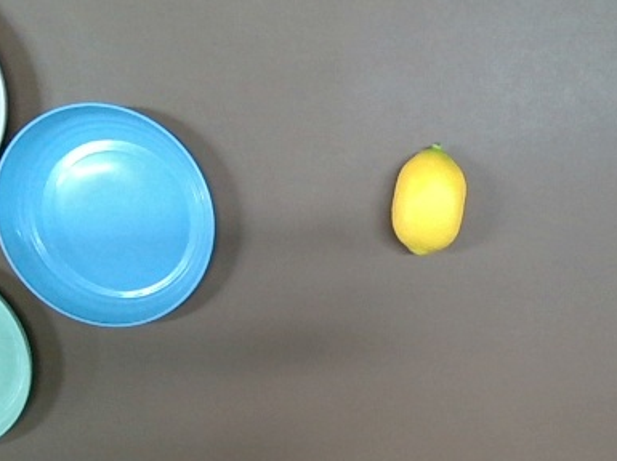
1. What does the lemon measure lengthwise? Tell me briefly.
around 9.4 centimetres
2. Calculate the distance from the lemon located at column 430, row 197 to the blue plate located at column 101, row 197. Tell me briefly.
Somewhere around 30.7 centimetres.
3. Any idea how wide the lemon is? Tell me briefly.
Best guess: 5.7 centimetres.
